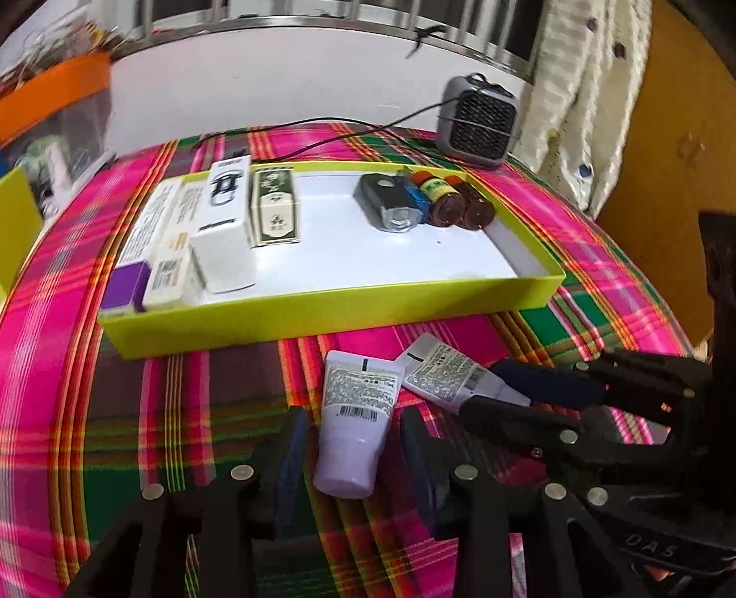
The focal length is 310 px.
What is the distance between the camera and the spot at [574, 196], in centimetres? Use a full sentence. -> The camera is separated from the spot at [574, 196] by 72.1 centimetres.
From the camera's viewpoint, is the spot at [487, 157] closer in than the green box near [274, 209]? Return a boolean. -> False
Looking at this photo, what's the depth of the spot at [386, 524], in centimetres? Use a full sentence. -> The camera is separated from the spot at [386, 524] by 9.7 centimetres.
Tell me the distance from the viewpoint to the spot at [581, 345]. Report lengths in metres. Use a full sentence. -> The spot at [581, 345] appears at a camera distance of 0.186 metres.
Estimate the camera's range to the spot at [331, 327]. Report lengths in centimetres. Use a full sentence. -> From the viewpoint of this photo, the spot at [331, 327] is 15.4 centimetres away.
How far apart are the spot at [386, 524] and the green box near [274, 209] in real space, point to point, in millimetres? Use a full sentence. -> The estimated distance from the green box near [274, 209] to the spot at [386, 524] is 178 millimetres.
